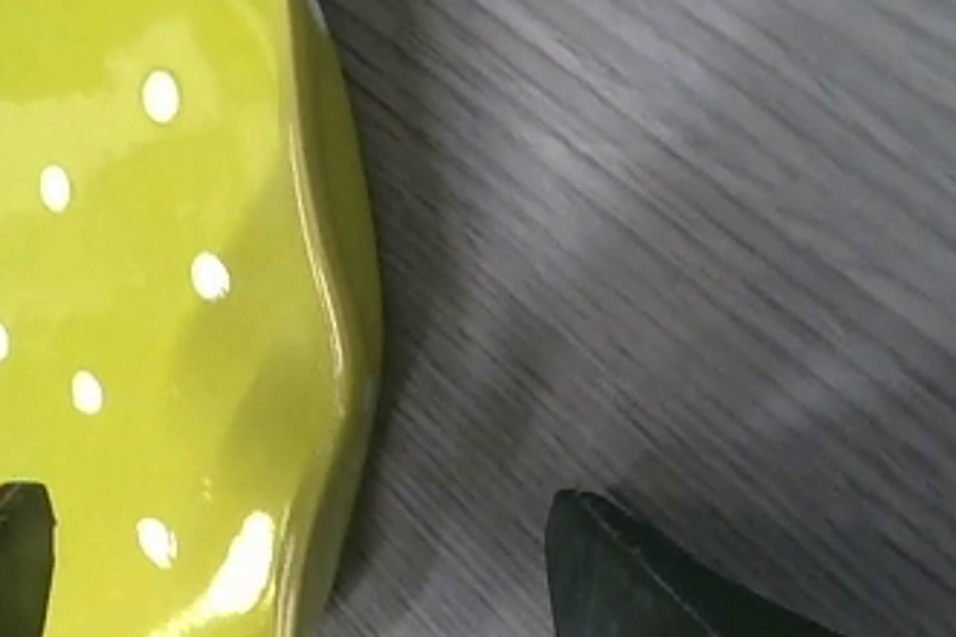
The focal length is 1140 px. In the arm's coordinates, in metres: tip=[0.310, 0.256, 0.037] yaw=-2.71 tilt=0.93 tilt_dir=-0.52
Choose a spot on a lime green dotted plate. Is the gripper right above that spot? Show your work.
Lime green dotted plate: pixel (18, 212)
Going straight down, the gripper lands at: (341, 499)
Error right in the image ≈ -0.075 m
Error up in the image ≈ 0.038 m
Image right, in the arm's axes = (cos(yaw), sin(yaw)) = (cos(-2.71), sin(-2.71)) = (-0.908, -0.418)
Image up, in the arm's axes = (-sin(yaw), cos(yaw)) = (0.418, -0.908)
Move = error right * image right + error up * image up = -0.075 * (-0.908, -0.418) + 0.038 * (0.418, -0.908) = (0.084, -0.003) m
New position = tip + move = (0.310, 0.256) + (0.084, -0.003) = (0.394, 0.253) m
Distance to move = sqrt(0.084^2 + (-0.003)^2) = 0.084 m
Lined up (within 0.02 m)? 0.084 >= 0.02, so no
